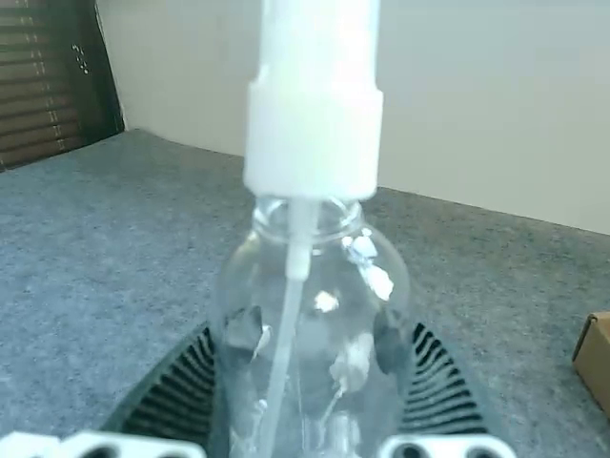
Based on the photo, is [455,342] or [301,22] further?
[455,342]

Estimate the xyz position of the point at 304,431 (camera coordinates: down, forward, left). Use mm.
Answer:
(48, 102, 3)

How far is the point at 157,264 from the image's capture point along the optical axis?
1.249 feet

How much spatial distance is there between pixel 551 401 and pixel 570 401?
1.1 cm

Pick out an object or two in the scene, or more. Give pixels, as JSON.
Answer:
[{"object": "clear bottle", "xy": [315, 315]}]

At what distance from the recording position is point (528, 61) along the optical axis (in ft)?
1.243

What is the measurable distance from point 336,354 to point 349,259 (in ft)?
0.073

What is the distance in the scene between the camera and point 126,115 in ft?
2.309

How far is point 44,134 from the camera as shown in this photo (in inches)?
25.51

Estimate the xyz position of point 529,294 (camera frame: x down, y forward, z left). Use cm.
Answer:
(5.1, 33.5, -16.6)

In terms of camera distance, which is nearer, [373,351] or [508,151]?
[373,351]

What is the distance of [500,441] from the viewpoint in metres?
0.076

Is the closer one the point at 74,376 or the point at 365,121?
the point at 365,121

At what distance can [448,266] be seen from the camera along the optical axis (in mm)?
369

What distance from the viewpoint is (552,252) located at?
0.382 m

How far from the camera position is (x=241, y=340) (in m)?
0.100

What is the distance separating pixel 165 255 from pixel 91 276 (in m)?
0.062
